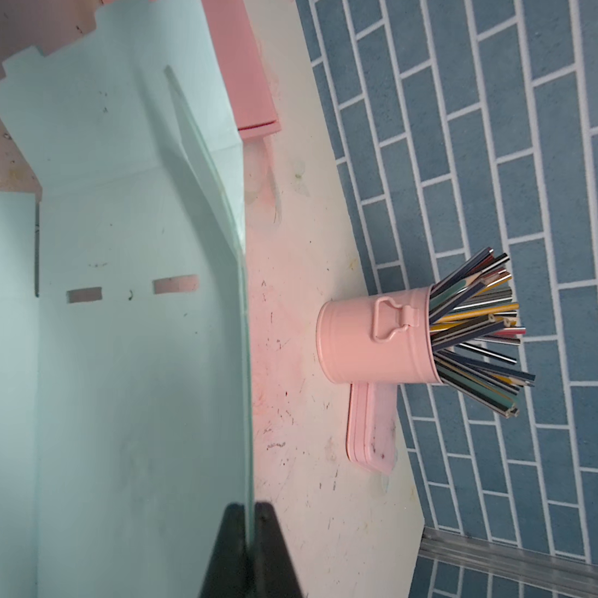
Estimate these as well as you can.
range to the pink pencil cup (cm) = 36.7
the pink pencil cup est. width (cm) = 11.1
